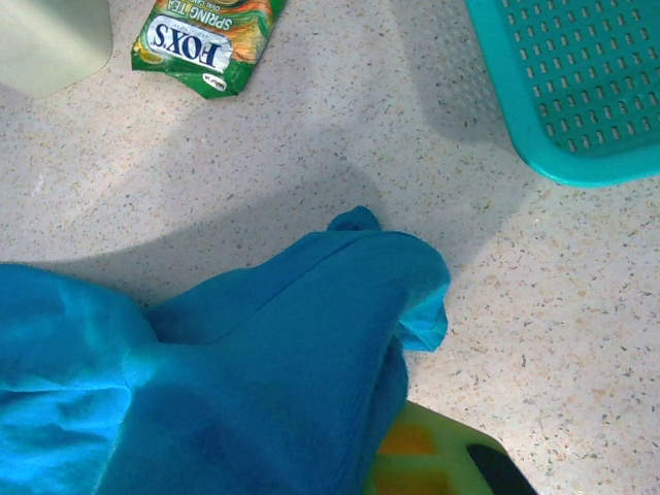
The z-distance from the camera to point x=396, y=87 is 31.4 centimeters.
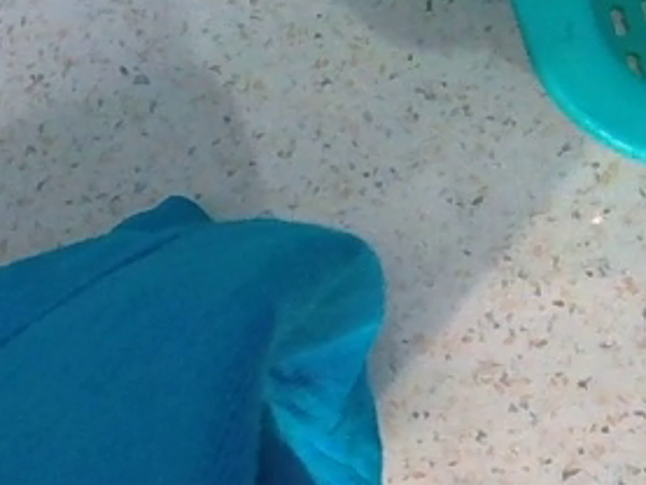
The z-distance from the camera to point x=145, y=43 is 29.8 centimeters.
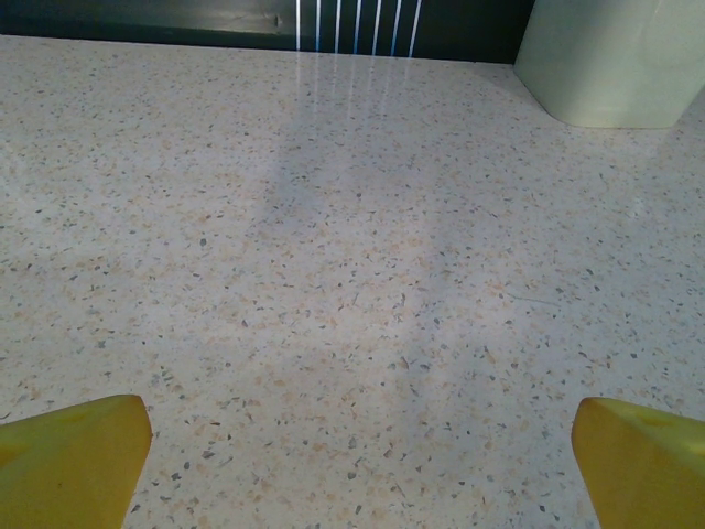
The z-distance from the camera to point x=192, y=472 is 15.2 centimeters.
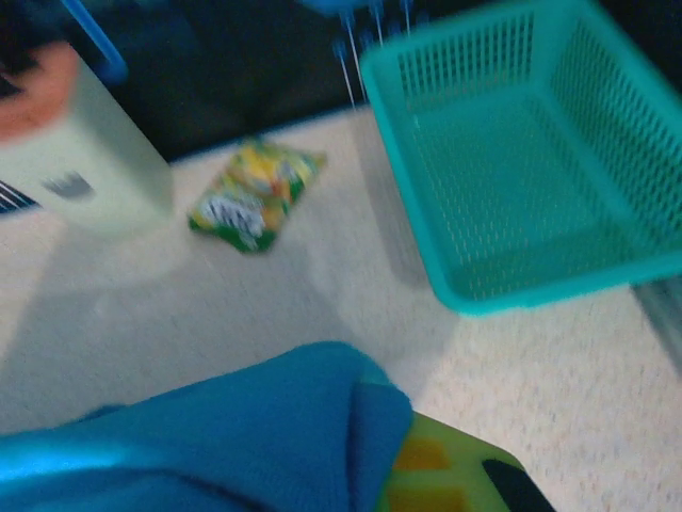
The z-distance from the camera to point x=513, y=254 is 45.1 centimeters.
